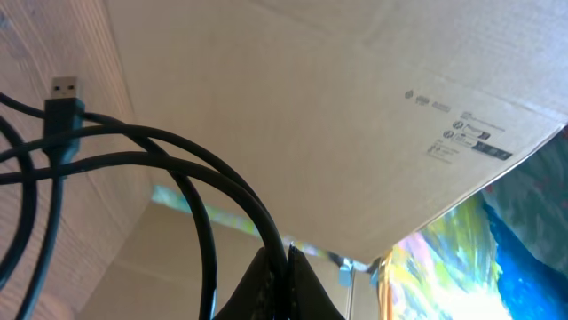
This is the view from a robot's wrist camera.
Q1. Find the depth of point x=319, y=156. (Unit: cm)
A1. 61.3 centimetres.

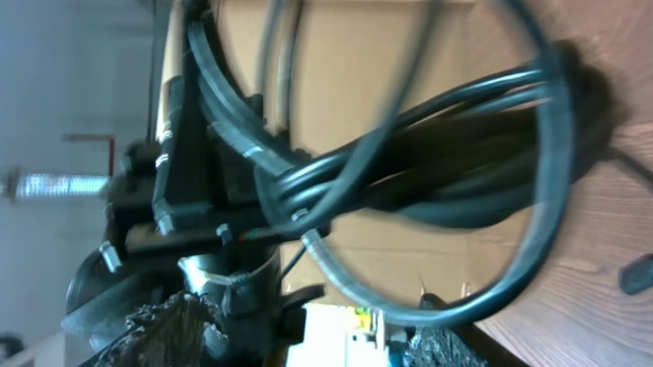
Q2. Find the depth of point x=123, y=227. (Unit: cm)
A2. 15.8 centimetres.

